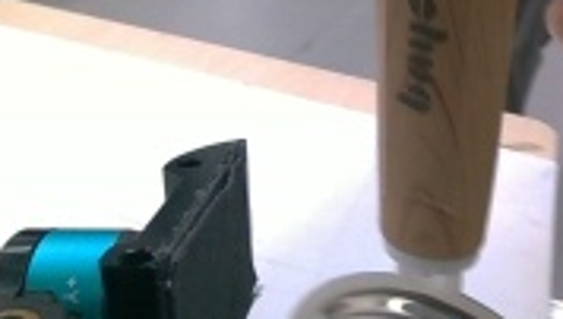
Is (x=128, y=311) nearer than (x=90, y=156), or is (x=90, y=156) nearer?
(x=128, y=311)

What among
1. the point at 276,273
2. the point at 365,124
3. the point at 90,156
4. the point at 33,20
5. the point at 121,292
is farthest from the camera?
the point at 33,20

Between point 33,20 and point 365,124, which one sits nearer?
point 365,124

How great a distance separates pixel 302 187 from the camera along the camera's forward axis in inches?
17.25

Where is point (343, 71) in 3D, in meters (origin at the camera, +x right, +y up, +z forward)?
(0.205, 0.288, 2.227)

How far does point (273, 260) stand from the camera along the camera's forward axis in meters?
0.375

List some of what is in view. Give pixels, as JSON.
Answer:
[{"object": "wooden handle", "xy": [453, 20]}]

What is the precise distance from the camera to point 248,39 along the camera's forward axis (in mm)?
2394

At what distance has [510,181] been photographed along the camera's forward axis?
18.34 inches

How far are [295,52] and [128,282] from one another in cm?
229.2

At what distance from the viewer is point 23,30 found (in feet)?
2.062

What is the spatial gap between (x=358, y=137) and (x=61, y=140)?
20.2 cm

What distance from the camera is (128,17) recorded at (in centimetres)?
245.6

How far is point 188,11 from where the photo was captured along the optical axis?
258.1cm

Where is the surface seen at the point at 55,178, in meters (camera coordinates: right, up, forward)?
(-0.133, -0.011, 0.431)

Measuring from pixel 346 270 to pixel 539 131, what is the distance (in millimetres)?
270

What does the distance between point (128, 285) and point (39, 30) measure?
61.5 centimetres

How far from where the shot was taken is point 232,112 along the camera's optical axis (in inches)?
20.56
